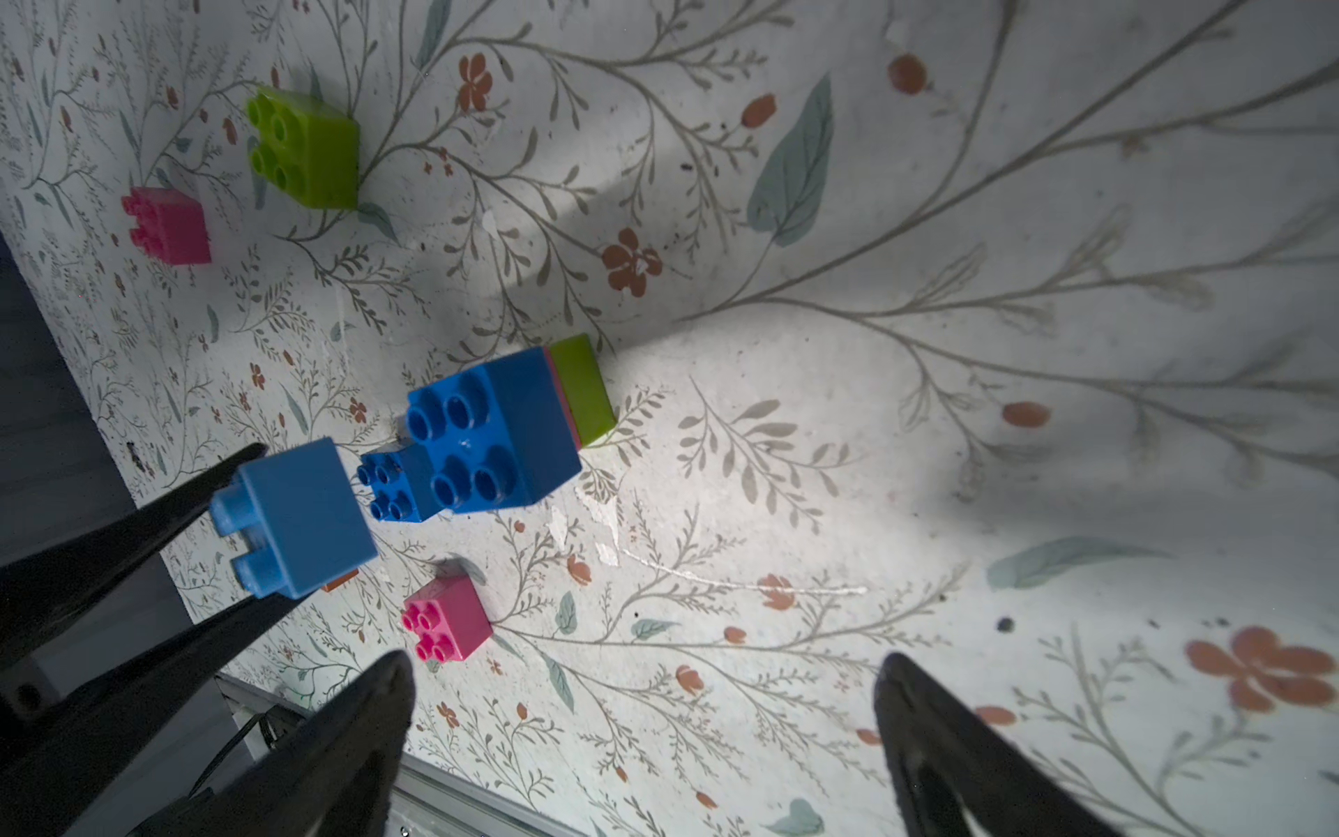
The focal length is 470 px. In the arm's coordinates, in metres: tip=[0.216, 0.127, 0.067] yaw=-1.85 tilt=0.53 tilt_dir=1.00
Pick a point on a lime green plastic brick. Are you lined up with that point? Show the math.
Lime green plastic brick: pixel (304, 155)
Where the gripper would land: (750, 527)
Gap right in the picture ≈ -0.169 m
Gap up in the picture ≈ 0.107 m
Picture right, in the arm's axes = (cos(yaw), sin(yaw)) = (cos(-1.85), sin(-1.85)) = (-0.276, -0.961)
Picture up, in the arm's axes = (-sin(yaw), cos(yaw)) = (0.961, -0.276)
Move = gap right × picture right + gap up × picture up = -0.169 × (-0.276, -0.961) + 0.107 × (0.961, -0.276) = (0.149, 0.133) m
New position = tip + move = (0.216, 0.127) + (0.149, 0.133) = (0.365, 0.260) m
Length of the move = √(0.149² + 0.133²) = 0.200 m
Lined up (within 0.02 m)? 0.200 ≥ 0.02, so no
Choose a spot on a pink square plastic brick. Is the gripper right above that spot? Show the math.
Pink square plastic brick: pixel (169, 234)
Where the gripper would land: (750, 527)
Gap right in the picture ≈ -0.324 m
Gap up in the picture ≈ 0.082 m
Picture right, in the arm's axes = (cos(yaw), sin(yaw)) = (cos(-1.85), sin(-1.85)) = (-0.276, -0.961)
Picture up, in the arm's axes = (-sin(yaw), cos(yaw)) = (0.961, -0.276)
Move = gap right × picture right + gap up × picture up = -0.324 × (-0.276, -0.961) + 0.082 × (0.961, -0.276) = (0.168, 0.289) m
New position = tip + move = (0.216, 0.127) + (0.168, 0.289) = (0.384, 0.416) m
Length of the move = √(0.168² + 0.289²) = 0.334 m
Lined up (within 0.02 m)? 0.334 ≥ 0.02, so no
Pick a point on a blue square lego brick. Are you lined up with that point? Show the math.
Blue square lego brick: pixel (290, 503)
Where the gripper would land: (750, 527)
Gap right in the picture ≈ -0.087 m
Gap up in the picture ≈ 0.023 m
Picture right, in the arm's axes = (cos(yaw), sin(yaw)) = (cos(-1.85), sin(-1.85)) = (-0.276, -0.961)
Picture up, in the arm's axes = (-sin(yaw), cos(yaw)) = (0.961, -0.276)
Move = gap right × picture right + gap up × picture up = -0.087 × (-0.276, -0.961) + 0.023 × (0.961, -0.276) = (0.046, 0.077) m
New position = tip + move = (0.216, 0.127) + (0.046, 0.077) = (0.262, 0.204) m
Length of the move = √(0.046² + 0.077²) = 0.090 m
Lined up (within 0.02 m)? 0.090 ≥ 0.02, so no
